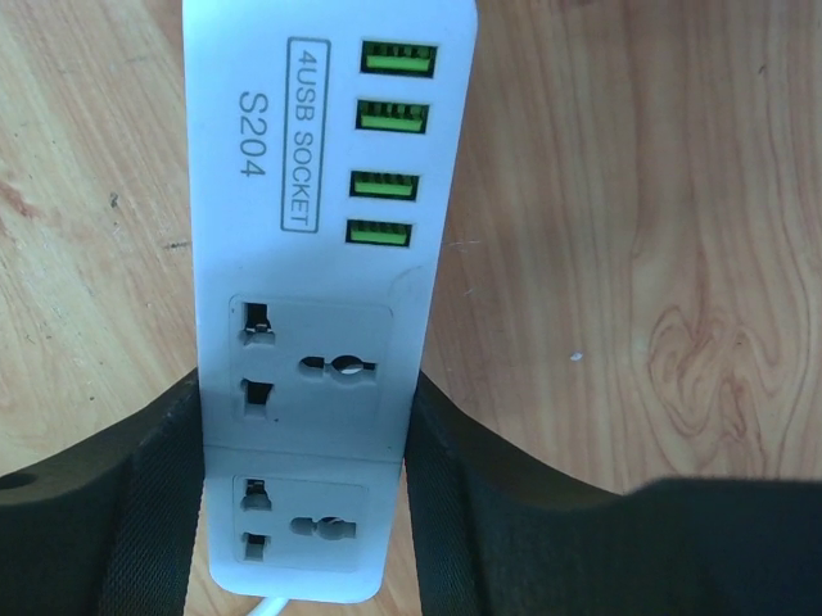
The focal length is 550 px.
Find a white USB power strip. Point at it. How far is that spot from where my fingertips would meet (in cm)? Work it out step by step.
Where the fingertips would meet: at (308, 377), depth ≈ 14.9 cm
White USB power strip: at (325, 80), depth ≈ 8.9 cm
Ahead = object depth - fingertip depth = 8.9 - 14.9 = -6.0 cm
Right of the fingertips ≈ 0.5 cm
Down from the fingertips ≈ -5.6 cm
Distance = sqrt(ahead^2 + right^2 + down^2) = sqrt((-6.0)^2 + 0.5^2 + (-5.6)^2) = 8.2 cm
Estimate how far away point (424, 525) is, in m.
0.106
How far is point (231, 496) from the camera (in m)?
0.128
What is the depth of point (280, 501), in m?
0.129
